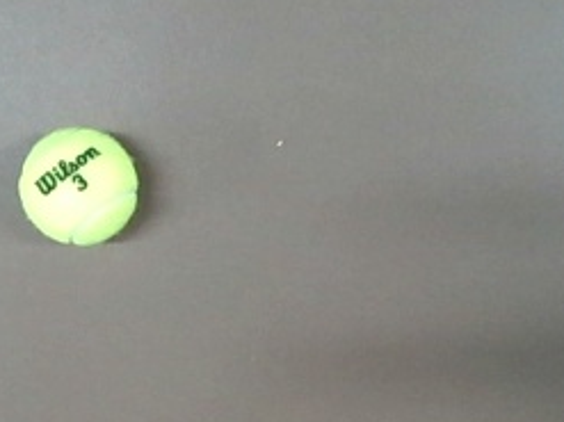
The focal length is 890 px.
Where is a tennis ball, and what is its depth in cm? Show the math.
Pixel: (76, 183)
Edges: (19, 187), (138, 187)
Apparent size = 138 − 19 = 119 px
Physical size ≈ 6.8 cm
Depth = focal length × physical size / apparent size = 890 × 6.8 / 119 = 50.9 cm
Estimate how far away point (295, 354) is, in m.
0.573
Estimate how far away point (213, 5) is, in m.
0.530
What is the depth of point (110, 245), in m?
0.562
